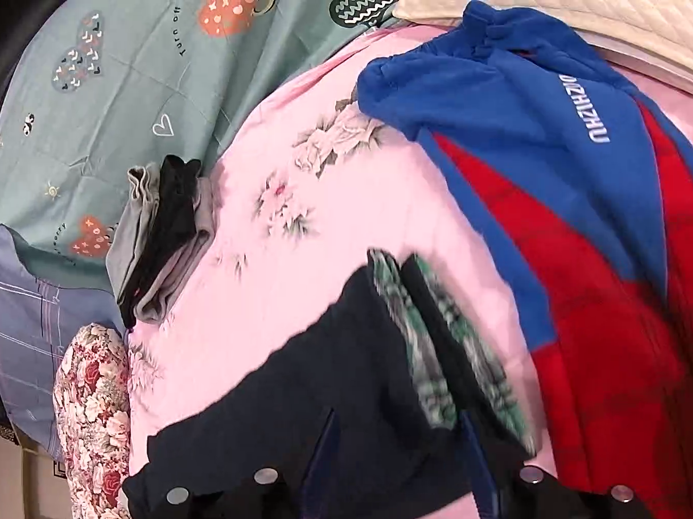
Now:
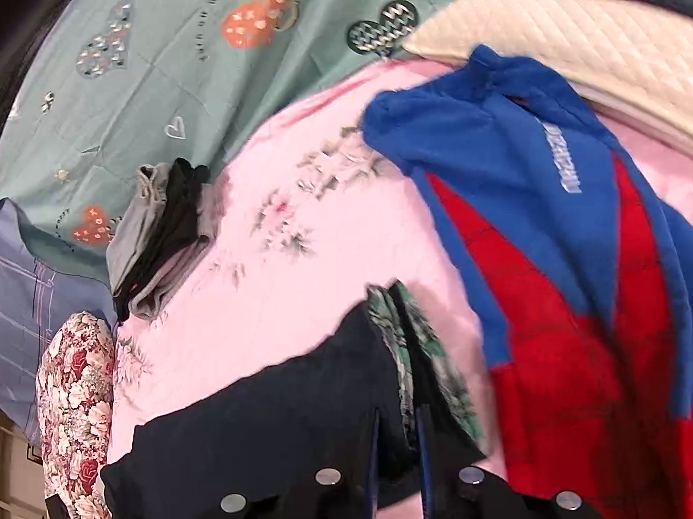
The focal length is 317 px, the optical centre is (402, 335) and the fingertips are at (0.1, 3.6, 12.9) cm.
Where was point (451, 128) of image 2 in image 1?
[455, 86]
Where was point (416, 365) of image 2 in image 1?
[443, 353]
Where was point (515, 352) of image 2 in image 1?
[557, 327]
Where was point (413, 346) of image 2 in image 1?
[437, 327]
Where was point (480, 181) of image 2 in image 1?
[494, 138]
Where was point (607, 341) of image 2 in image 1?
[662, 310]
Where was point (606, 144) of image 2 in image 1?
[627, 92]
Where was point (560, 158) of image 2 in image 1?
[581, 106]
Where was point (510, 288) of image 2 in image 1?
[544, 253]
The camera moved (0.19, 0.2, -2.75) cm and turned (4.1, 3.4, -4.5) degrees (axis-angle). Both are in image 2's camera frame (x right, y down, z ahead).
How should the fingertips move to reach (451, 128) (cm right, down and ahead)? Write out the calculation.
Same point in image 1: (455, 86)
Lens distortion: too large to triangulate
Estimated depth ~ 24.4 cm
Right of the camera ~ 4.5 cm
Down from the camera ~ -19.1 cm
From the fingertips = (right, down, depth) - fingertips = (4.5, -19.1, 24.4) - (0.1, 3.6, 12.9) = (4.4, -22.7, 11.5) cm
Is that point where the fingertips would close? no
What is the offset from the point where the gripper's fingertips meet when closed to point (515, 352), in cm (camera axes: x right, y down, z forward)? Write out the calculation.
Same point in image 1: (557, 327)
Lens distortion: too large to triangulate
Estimated depth ~ 15.8 cm
Right of the camera ~ 5.9 cm
Down from the camera ~ 0.9 cm
From the fingertips = (right, down, depth) - fingertips = (5.9, 0.9, 15.8) - (0.1, 3.6, 12.9) = (5.8, -2.7, 2.9) cm
Is that point where the fingertips would close? no
